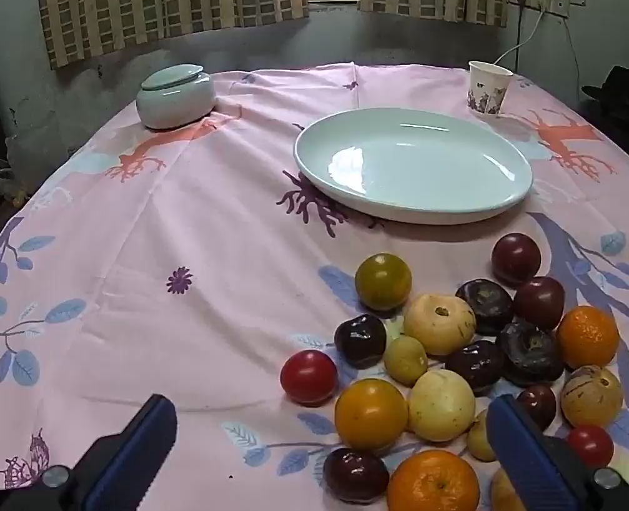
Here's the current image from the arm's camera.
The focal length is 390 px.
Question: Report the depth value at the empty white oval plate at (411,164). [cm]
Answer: about 41.3cm

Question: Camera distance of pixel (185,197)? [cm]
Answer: about 39.9cm

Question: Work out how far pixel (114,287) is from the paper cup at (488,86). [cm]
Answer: about 56.2cm

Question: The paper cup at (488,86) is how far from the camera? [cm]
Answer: about 50.8cm

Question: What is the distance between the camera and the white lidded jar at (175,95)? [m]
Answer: about 0.545m

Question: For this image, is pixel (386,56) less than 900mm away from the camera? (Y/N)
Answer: N

